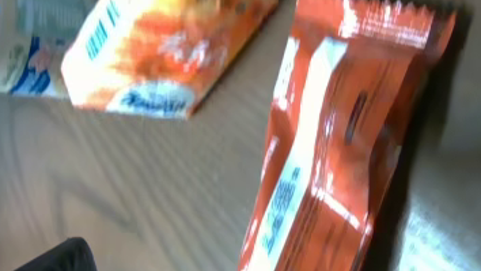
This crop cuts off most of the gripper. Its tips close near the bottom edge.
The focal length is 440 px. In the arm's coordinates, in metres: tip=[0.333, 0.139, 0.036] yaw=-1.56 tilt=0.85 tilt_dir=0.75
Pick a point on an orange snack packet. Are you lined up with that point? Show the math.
Orange snack packet: at (367, 44)
Going straight down, the gripper lands at: (407, 241)
Offset right in the picture ≈ -0.003 m
Offset up in the picture ≈ 0.059 m
Picture right, in the arm's axes = (cos(yaw), sin(yaw)) = (cos(-1.56), sin(-1.56)) = (0.011, -1.000)
Picture up, in the arm's axes = (-sin(yaw), cos(yaw)) = (1.000, 0.011)
Move = offset right × picture right + offset up × picture up = -0.003 × (0.011, -1.000) + 0.059 × (1.000, 0.011) = (0.059, 0.004) m
New position = tip + move = (0.333, 0.139) + (0.059, 0.004) = (0.392, 0.143) m
Length of the move = √(0.059² + 0.004²) = 0.059 m
Lined up (within 0.02 m)? 0.059 ≥ 0.02, so no
